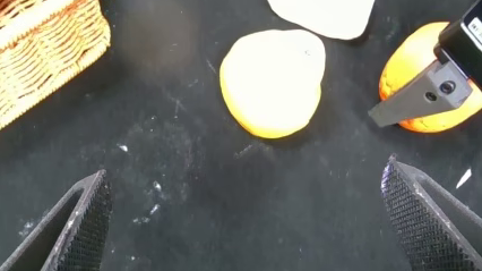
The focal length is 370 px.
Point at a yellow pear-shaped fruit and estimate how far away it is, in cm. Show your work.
Pixel: (273, 66)
Endpoints: (272, 31), (272, 137)
Apparent size = 137 − 31 = 106 px
Physical size ≈ 7.1 cm
Distance = focal length × physical size ÷ apparent size = 370 × 7.1 ÷ 106 = 24.8 cm
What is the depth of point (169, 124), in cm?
26.7
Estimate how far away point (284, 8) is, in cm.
30.0
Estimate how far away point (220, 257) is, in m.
0.244
